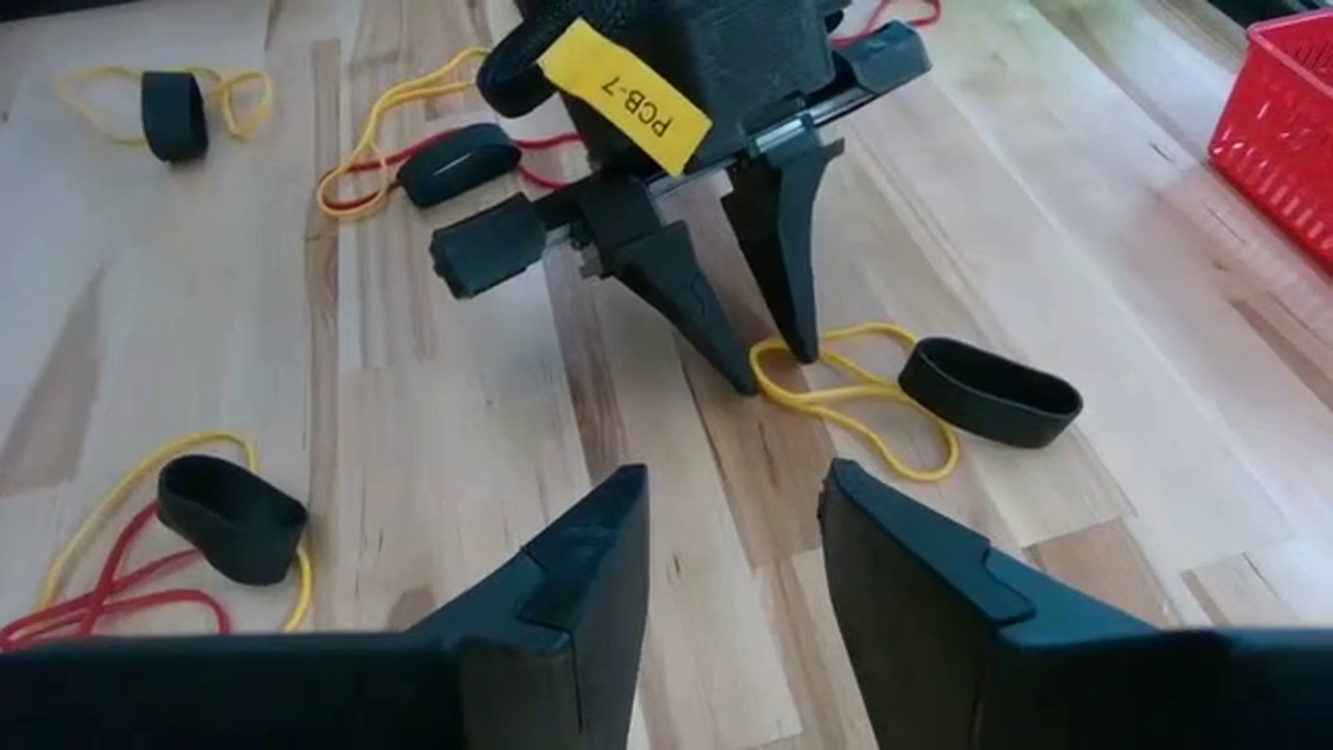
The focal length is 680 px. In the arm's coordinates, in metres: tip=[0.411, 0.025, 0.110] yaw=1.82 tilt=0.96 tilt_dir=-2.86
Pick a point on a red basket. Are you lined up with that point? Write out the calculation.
Red basket: pixel (1271, 148)
Spot straight below the gripper: (734, 655)
Error right in the picture ≈ 0.235 m
Error up in the picture ≈ 0.193 m
Picture right, in the arm's axes = (cos(yaw), sin(yaw)) = (cos(1.82), sin(1.82)) = (-0.247, 0.969)
Picture up, in the arm's axes = (-sin(yaw), cos(yaw)) = (-0.969, -0.247)
Move = error right · picture right + error up · picture up = 0.235 · (-0.247, 0.969) + 0.193 · (-0.969, -0.247) = (-0.245, 0.180) m
Goal = tip + move = (0.411, 0.025) + (-0.245, 0.180) = (0.166, 0.205) m
Distance to move = √((-0.245)² + 0.180²) = 0.304 m
Lined up (within 0.02 m)? 0.304 ≥ 0.02, so no
